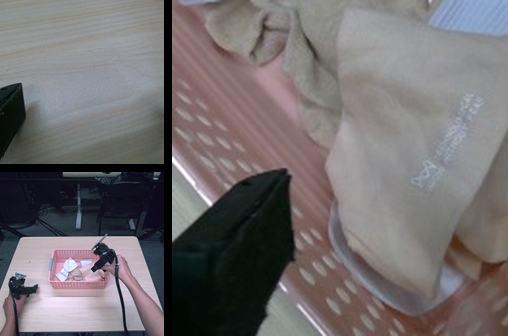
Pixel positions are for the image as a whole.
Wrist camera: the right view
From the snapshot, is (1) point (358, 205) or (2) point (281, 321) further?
(2) point (281, 321)

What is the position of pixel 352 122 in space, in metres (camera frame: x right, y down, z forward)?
(0.006, -0.021, 0.194)

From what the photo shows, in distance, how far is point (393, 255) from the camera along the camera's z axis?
17.0cm

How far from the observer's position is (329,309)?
155mm

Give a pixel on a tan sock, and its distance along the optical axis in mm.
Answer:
[435, 147], 162 mm

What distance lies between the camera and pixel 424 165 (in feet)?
0.54

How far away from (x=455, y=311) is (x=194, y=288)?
0.524 ft

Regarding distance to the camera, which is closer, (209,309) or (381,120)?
(209,309)

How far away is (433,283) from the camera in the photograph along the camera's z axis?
0.527 ft

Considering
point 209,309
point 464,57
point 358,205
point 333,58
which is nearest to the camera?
point 209,309

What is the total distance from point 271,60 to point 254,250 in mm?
184

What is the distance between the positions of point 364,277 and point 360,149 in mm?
64

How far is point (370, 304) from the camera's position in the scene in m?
0.19

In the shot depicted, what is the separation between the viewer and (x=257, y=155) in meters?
0.24

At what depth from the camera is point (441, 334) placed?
0.609 ft

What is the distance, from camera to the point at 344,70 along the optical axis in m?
0.18

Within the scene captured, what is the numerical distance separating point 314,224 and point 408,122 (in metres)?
0.08

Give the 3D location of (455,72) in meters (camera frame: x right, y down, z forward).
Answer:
(0.045, -0.038, 0.160)
